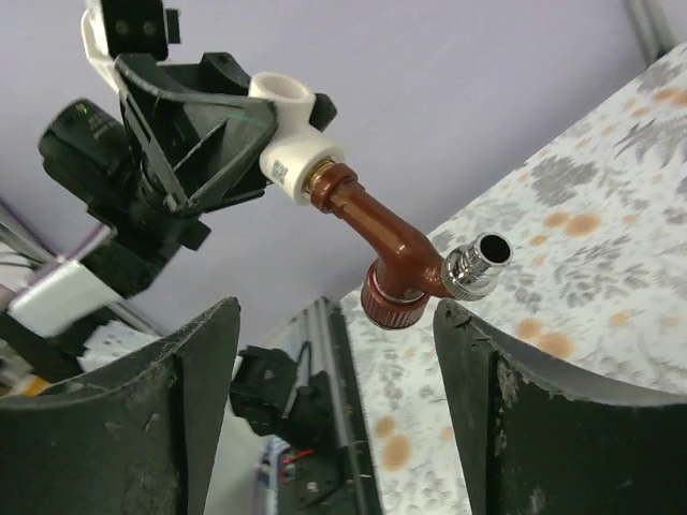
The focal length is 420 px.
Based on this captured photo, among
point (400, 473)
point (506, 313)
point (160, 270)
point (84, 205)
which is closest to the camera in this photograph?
point (160, 270)

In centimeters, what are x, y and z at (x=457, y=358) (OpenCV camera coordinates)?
(3.3, 2.9, 12.1)

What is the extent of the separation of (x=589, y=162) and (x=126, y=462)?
0.671m

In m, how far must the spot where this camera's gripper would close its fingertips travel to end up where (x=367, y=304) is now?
0.070

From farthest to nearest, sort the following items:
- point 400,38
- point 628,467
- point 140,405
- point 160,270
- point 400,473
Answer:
point 400,38, point 400,473, point 160,270, point 140,405, point 628,467

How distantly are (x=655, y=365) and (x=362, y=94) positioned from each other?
54.5 centimetres

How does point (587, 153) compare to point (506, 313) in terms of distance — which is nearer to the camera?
point (506, 313)

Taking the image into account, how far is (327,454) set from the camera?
0.519 meters

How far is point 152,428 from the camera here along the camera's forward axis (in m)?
0.082

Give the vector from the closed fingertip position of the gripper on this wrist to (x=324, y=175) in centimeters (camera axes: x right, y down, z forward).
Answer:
(-0.6, -5.9, 5.9)

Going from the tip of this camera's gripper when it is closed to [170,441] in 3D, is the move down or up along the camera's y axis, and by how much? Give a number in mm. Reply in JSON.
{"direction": "down", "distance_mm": 22}

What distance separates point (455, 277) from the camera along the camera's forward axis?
16.2cm

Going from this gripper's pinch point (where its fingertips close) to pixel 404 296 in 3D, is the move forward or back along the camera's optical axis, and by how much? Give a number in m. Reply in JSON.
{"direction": "forward", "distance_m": 0.052}

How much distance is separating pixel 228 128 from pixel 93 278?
0.843 feet

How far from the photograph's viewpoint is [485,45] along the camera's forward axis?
0.678 m

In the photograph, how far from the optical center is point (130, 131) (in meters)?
0.298

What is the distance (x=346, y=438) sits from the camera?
537mm

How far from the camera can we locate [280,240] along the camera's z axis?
78.9 cm

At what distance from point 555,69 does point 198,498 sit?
817mm

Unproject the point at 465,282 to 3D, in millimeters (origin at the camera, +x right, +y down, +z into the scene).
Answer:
(47, 9, 160)

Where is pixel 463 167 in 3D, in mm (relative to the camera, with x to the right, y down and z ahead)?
(221, -166, 764)

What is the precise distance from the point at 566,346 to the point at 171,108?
1.345 ft

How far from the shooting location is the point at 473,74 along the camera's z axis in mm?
696

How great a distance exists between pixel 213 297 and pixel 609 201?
0.678 m

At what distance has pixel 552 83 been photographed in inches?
28.23

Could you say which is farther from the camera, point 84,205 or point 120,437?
point 84,205

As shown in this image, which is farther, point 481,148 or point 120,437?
point 481,148
